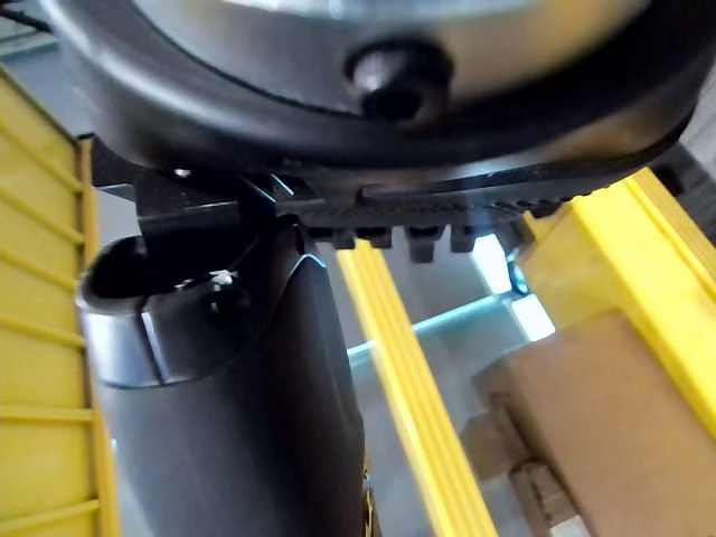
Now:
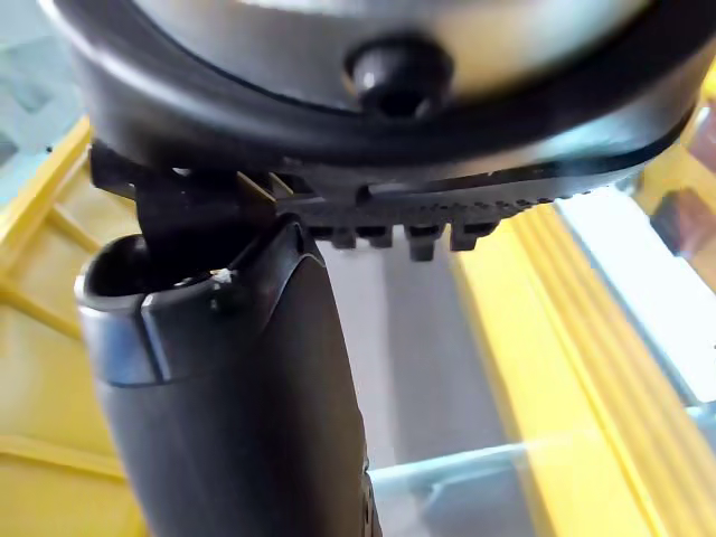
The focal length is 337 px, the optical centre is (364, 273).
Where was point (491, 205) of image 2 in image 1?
on the gripper
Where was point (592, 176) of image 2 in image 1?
on the gripper
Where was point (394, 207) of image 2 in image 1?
on the gripper
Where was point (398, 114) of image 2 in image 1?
on the gripper
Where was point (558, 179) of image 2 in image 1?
on the gripper
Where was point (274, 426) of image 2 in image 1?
on the gripper
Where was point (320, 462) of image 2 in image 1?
on the gripper
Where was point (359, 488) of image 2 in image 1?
on the gripper
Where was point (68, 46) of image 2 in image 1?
on the gripper
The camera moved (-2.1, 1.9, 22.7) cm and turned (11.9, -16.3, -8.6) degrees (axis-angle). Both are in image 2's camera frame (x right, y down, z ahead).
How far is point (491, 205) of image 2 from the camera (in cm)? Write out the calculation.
In image 1: it moves with the camera, so can't triangulate
Depth by eye ~ 7.8 cm
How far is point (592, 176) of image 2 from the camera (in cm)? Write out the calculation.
In image 1: it moves with the camera, so can't triangulate
Depth by eye ~ 6.5 cm
